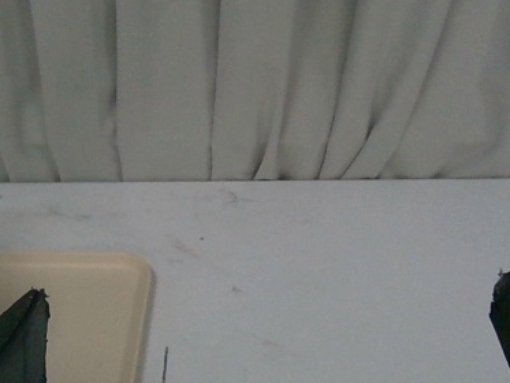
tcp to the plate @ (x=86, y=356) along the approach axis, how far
8.3 in
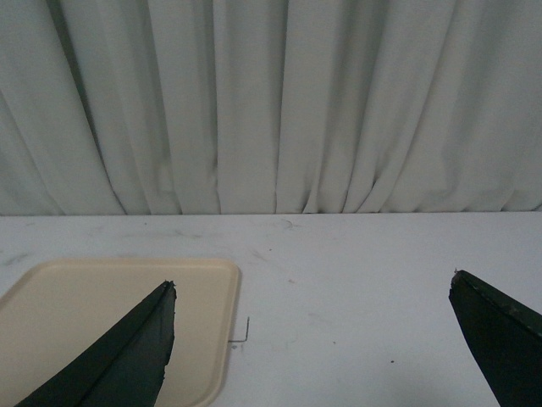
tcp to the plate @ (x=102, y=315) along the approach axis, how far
8.9 in
